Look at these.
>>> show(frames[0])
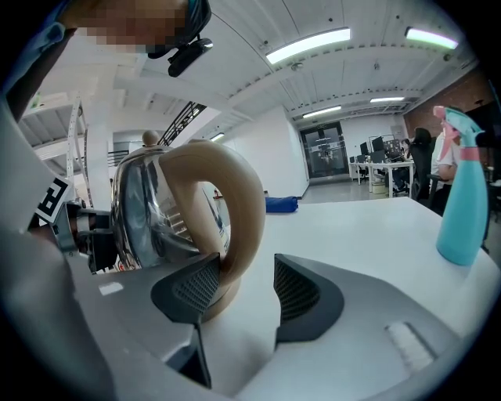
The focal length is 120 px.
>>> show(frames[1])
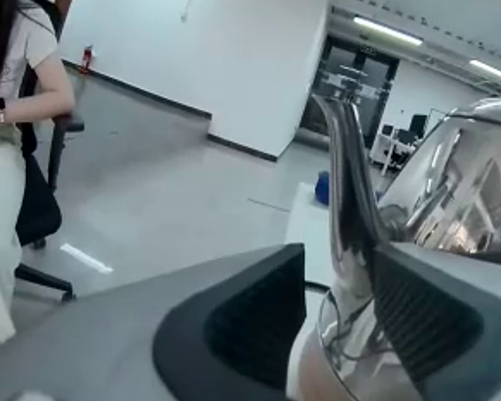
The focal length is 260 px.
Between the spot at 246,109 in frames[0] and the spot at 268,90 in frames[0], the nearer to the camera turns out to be the spot at 268,90 in frames[0].
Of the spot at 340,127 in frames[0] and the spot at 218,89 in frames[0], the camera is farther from the spot at 340,127 in frames[0].
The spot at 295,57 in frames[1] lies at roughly 3.03 m from the camera.
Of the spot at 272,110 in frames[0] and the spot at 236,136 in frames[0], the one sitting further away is the spot at 236,136 in frames[0].
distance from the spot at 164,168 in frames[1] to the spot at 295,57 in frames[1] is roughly 2.09 m
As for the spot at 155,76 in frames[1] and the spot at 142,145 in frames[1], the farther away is the spot at 155,76 in frames[1].
